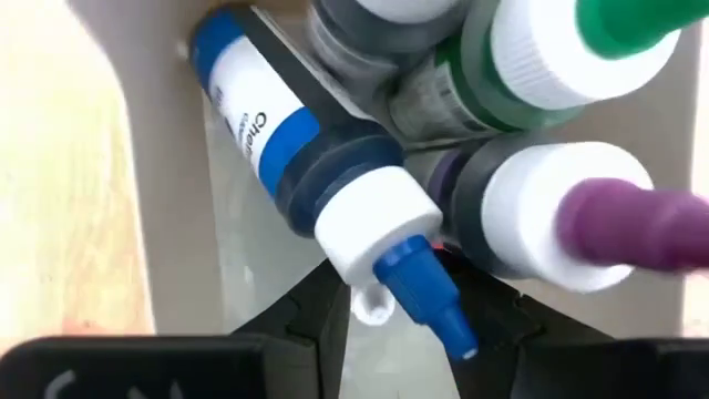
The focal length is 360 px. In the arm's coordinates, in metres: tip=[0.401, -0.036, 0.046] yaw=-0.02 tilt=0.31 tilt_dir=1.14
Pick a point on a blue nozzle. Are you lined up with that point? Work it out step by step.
Blue nozzle: pixel (419, 282)
Where the gripper would land: (390, 262)
Error right in the picture ≈ -0.001 m
Error up in the picture ≈ 0.005 m (measured parallel to the ground, though from here the point appears below the landing spot)
Picture right, in the arm's axes = (cos(yaw), sin(yaw)) = (cos(-0.02), sin(-0.02)) = (1.000, -0.020)
Picture up, in the arm's axes = (-sin(yaw), cos(yaw)) = (0.020, 1.000)
Move = error right * picture right + error up * picture up = -0.001 * (1.000, -0.020) + 0.005 * (0.020, 1.000) = (-0.001, 0.005) m
Goal = tip + move = (0.401, -0.036) + (-0.001, 0.005) = (0.400, -0.031) m
Distance to move = sqrt((-0.001)^2 + 0.005^2) = 0.005 m
Lined up (within 0.02 m)? 0.005 < 0.02, so yes
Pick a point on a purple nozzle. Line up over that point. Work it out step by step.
Purple nozzle: pixel (576, 215)
Where the gripper would land: (390, 262)
Error right in the picture ≈ 0.023 m
Error up in the picture ≈ 0.020 m
Picture right, in the arm's axes = (cos(yaw), sin(yaw)) = (cos(-0.02), sin(-0.02)) = (1.000, -0.020)
Picture up, in the arm's axes = (-sin(yaw), cos(yaw)) = (0.020, 1.000)
Move = error right * picture right + error up * picture up = 0.023 * (1.000, -0.020) + 0.020 * (0.020, 1.000) = (0.023, 0.020) m
Goal = tip + move = (0.401, -0.036) + (0.023, 0.020) = (0.424, -0.016) m
Distance to move = sqrt(0.023^2 + 0.020^2) = 0.030 m
Lined up to begin with (within 0.02 m)? 0.030 >= 0.02, so no
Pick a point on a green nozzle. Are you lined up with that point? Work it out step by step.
Green nozzle: pixel (627, 20)
Where the gripper would land: (390, 262)
Error right in the picture ≈ 0.027 m
Error up in the picture ≈ 0.052 m
Picture right, in the arm's axes = (cos(yaw), sin(yaw)) = (cos(-0.02), sin(-0.02)) = (1.000, -0.020)
Picture up, in the arm's axes = (-sin(yaw), cos(yaw)) = (0.020, 1.000)
Move = error right * picture right + error up * picture up = 0.027 * (1.000, -0.020) + 0.052 * (0.020, 1.000) = (0.028, 0.051) m
Goal = tip + move = (0.401, -0.036) + (0.028, 0.051) = (0.429, 0.015) m
Distance to move = sqrt(0.028^2 + 0.051^2) = 0.058 m
Lined up (within 0.02 m)? 0.058 >= 0.02, so no
